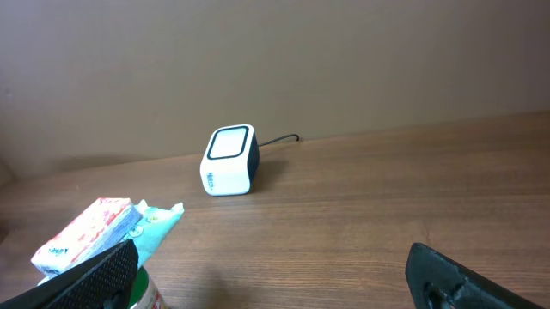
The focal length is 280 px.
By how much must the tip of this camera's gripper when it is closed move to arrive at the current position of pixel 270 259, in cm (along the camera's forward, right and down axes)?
(24.5, -0.2, 9.4)

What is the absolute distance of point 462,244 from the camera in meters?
0.297

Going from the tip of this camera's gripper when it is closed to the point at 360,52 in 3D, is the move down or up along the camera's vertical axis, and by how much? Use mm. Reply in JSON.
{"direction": "up", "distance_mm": 226}

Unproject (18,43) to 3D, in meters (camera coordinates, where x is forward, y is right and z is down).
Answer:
(0.654, -0.600, -0.262)

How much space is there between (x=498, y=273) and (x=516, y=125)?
348 millimetres

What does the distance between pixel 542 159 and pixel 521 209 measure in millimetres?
129

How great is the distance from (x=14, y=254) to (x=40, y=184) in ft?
1.191

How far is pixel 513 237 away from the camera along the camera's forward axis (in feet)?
0.955

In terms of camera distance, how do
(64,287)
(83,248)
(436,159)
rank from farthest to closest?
(436,159), (83,248), (64,287)

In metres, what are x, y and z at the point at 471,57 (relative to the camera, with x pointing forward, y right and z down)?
(0.491, 0.354, -0.171)

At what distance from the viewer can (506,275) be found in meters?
0.257

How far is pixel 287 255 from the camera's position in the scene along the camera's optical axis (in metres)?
0.341

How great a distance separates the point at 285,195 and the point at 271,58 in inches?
11.06

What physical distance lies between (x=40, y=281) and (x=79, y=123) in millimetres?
466

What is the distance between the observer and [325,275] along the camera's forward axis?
30.4 centimetres

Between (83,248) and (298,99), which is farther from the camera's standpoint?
(298,99)

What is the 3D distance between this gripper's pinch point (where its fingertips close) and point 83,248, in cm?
19.7

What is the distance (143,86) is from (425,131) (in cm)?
61.7

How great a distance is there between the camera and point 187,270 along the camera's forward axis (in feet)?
1.165

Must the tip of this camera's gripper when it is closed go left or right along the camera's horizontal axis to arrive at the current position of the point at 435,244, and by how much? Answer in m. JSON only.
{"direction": "right", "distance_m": 0.180}

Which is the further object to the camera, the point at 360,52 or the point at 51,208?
the point at 51,208

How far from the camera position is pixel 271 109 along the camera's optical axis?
0.612m

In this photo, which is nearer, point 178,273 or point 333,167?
point 178,273

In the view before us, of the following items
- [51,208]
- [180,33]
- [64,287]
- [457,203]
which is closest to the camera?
[64,287]

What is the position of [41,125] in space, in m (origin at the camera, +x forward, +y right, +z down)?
(0.761, -0.635, -0.078)

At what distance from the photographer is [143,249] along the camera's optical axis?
25.3 centimetres

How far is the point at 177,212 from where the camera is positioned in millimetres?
280
